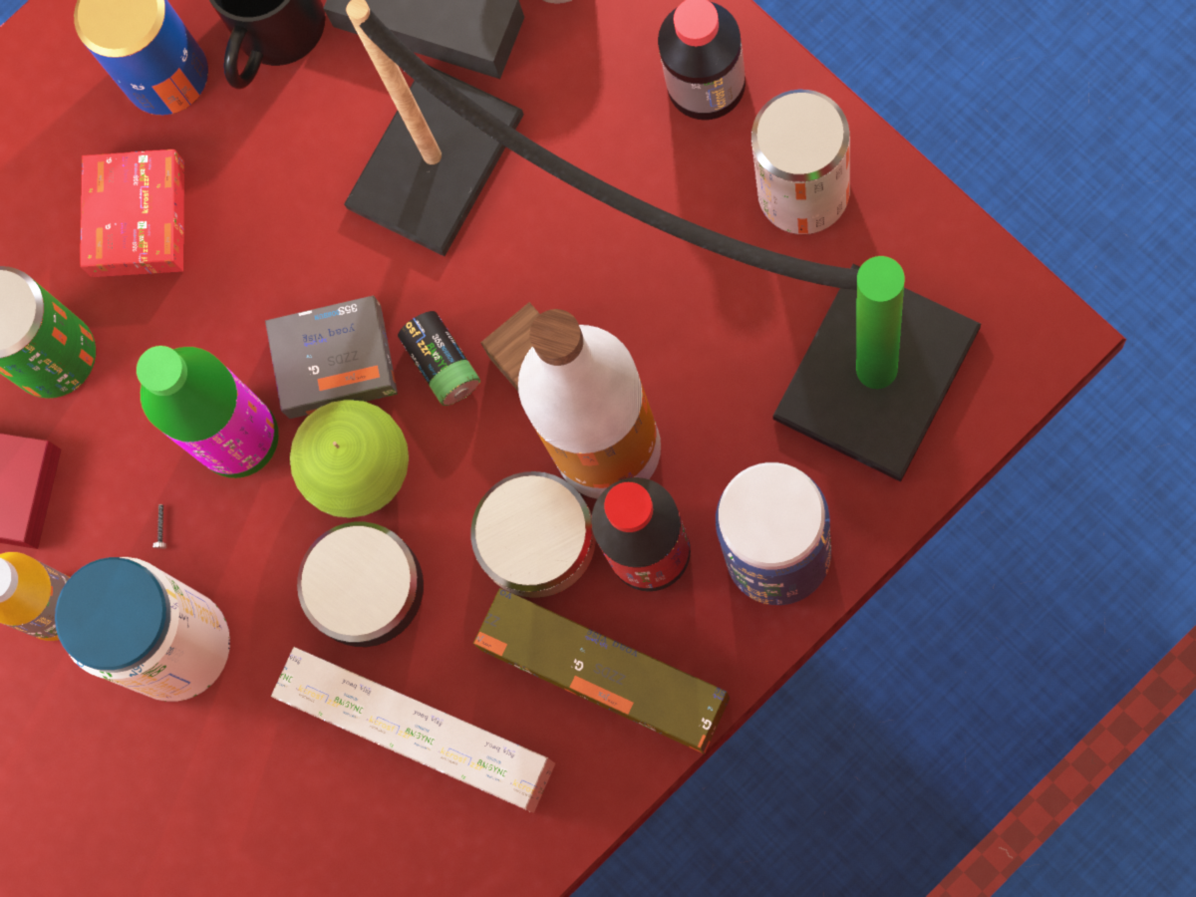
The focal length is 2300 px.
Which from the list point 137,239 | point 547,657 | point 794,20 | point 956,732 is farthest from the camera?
point 794,20

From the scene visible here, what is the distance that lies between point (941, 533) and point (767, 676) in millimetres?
780

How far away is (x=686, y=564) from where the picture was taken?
63.26 inches

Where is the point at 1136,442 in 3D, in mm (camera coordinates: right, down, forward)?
(546, -7, 2333)

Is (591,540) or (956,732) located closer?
(591,540)

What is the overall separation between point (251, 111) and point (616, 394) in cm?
45.5

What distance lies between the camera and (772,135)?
61.05 inches

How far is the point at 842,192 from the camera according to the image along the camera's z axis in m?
1.61

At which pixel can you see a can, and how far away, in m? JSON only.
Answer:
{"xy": [145, 52], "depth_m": 1.626}

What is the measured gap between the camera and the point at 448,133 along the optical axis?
1.69 m

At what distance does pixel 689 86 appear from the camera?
64.03 inches

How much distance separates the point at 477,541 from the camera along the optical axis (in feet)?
5.25

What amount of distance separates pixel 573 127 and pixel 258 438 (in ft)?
1.07

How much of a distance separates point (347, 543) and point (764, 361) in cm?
32.3

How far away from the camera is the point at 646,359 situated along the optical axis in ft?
5.42

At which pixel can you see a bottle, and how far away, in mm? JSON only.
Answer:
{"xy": [587, 404], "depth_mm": 1424}

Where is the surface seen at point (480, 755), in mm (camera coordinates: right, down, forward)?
(-79, 208, 1559)

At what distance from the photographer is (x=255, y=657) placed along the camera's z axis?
5.362 feet

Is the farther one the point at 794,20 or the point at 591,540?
the point at 794,20
